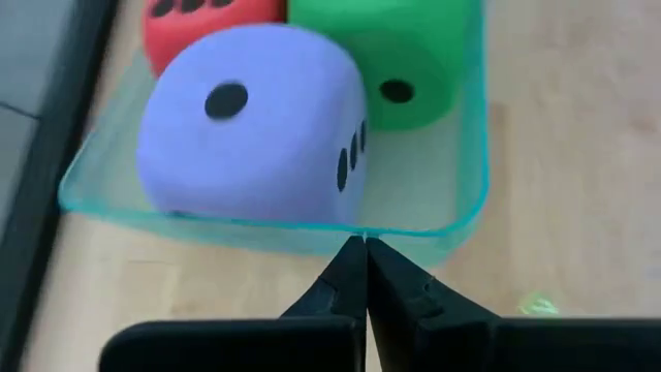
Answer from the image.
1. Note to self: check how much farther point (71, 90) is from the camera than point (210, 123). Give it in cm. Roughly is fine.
11cm.
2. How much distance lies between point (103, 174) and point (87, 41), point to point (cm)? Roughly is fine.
12cm.
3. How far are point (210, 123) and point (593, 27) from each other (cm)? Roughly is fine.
27cm.
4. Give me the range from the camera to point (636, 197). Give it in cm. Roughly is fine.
21cm.
